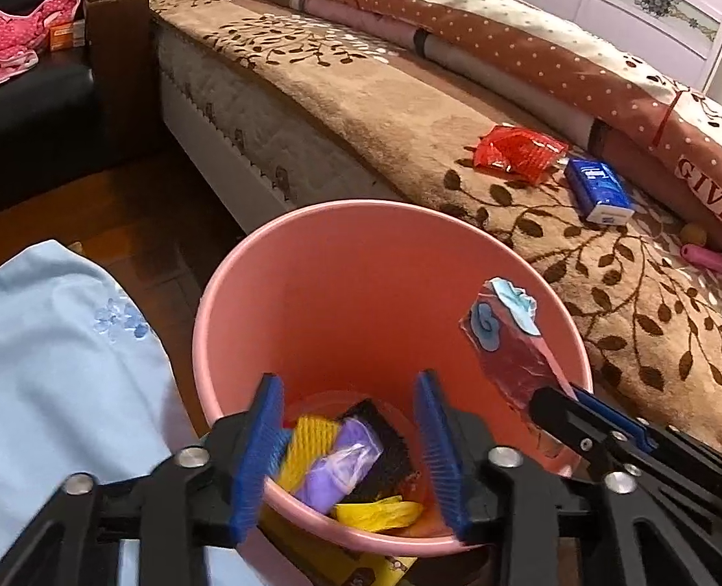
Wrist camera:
**Question:** Is the pink bin seen at x=348, y=306 nearer to the camera than the surface at x=232, y=567, or the other way round? If it isn't there, say 'absent'.
**Answer:** The surface at x=232, y=567.

**Question:** Quick one: depth of the surface at x=388, y=228?
**Answer:** 279 millimetres.

**Question:** At which pixel can you see a pale blue cloth, and how far away, in mm? If it isn't there, say 'absent'.
**Answer:** x=10, y=371, 165 millimetres

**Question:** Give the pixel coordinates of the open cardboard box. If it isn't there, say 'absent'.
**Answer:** absent

**Question:** is the bed seen at x=412, y=125 closer than 300 millimetres to the camera
True or false? If it isn't there, say 'absent'.
**Answer:** False.

